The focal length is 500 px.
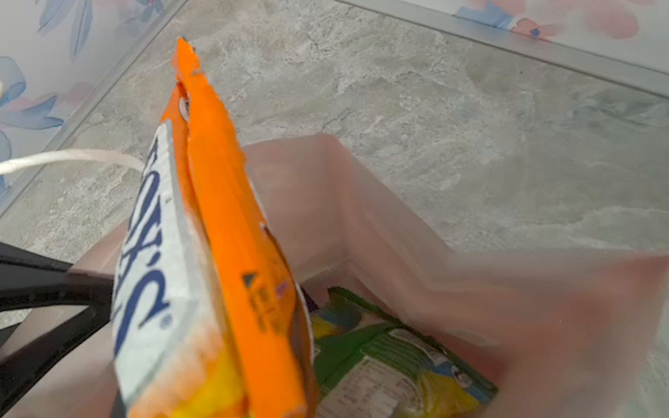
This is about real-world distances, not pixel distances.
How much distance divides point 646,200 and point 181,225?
47.9 centimetres

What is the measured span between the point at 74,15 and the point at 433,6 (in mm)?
428

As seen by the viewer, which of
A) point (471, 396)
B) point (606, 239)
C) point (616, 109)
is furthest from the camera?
point (616, 109)

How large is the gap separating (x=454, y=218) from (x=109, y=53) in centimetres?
47.3

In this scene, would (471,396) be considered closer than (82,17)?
Yes

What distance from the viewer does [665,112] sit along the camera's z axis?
524 mm

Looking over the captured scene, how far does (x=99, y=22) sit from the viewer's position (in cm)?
59.0

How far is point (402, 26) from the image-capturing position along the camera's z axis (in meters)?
0.583

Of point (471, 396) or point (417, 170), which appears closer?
point (471, 396)

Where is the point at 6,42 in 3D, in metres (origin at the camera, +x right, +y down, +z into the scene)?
(-0.367, -0.175, 0.473)

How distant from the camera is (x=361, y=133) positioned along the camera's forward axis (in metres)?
0.529

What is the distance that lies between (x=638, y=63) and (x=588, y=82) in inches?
2.09

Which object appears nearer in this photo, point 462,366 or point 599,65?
point 462,366

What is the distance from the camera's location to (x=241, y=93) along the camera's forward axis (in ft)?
1.826

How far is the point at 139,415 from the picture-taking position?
0.223ft

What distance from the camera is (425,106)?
1.767ft

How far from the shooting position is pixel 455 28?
0.584 metres

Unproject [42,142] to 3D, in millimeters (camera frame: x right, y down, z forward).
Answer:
(-385, -77, 589)

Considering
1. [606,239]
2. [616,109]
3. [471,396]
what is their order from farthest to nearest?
1. [616,109]
2. [606,239]
3. [471,396]

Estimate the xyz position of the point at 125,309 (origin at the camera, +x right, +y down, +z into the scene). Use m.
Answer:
(-0.034, 0.016, 0.079)

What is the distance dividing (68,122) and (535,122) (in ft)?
1.727

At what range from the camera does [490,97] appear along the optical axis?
53.9 cm

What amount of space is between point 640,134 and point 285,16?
0.338 m
